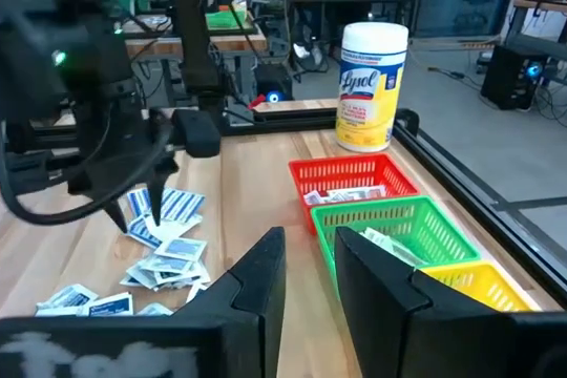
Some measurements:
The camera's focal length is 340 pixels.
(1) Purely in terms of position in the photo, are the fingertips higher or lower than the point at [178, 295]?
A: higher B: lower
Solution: A
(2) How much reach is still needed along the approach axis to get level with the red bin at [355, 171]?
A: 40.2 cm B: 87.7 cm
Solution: A
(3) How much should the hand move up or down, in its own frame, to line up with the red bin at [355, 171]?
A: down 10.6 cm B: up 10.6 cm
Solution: A
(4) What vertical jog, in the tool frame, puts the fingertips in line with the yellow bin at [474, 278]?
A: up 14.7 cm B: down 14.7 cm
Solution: B
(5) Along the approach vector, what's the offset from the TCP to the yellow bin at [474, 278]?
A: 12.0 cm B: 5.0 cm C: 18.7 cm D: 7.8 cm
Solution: C
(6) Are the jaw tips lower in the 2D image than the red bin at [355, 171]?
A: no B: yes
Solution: B
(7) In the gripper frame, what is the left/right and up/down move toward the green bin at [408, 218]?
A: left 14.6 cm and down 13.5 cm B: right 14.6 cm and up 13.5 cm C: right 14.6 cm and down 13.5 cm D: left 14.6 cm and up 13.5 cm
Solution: C
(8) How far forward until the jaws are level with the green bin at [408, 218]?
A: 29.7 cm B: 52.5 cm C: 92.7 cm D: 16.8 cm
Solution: A
